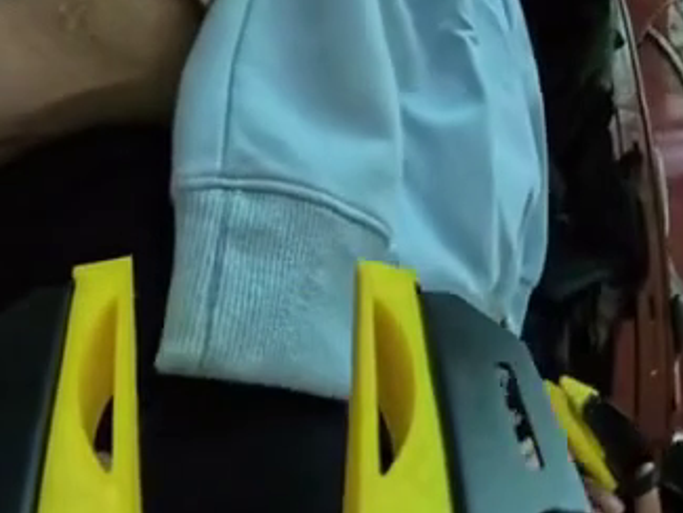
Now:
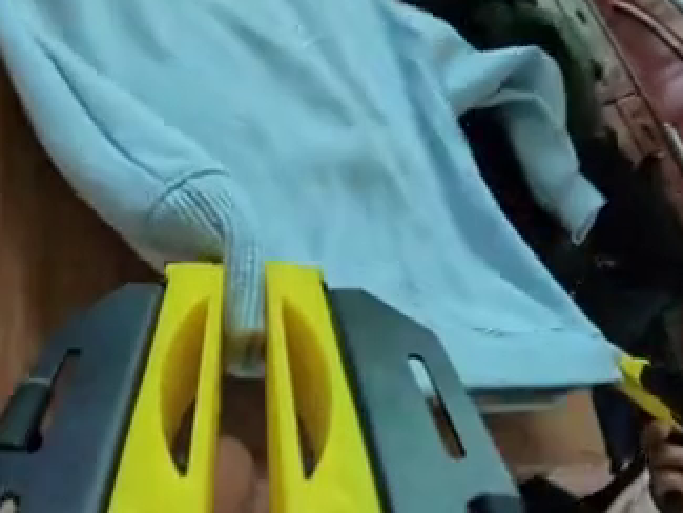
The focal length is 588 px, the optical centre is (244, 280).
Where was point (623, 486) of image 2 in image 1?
hidden
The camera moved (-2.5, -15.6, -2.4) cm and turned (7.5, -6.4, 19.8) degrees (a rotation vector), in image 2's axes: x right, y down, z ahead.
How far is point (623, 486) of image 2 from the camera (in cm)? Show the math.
Match in image 1: hidden, so can't triangulate
Estimated depth ≈ 96.9 cm
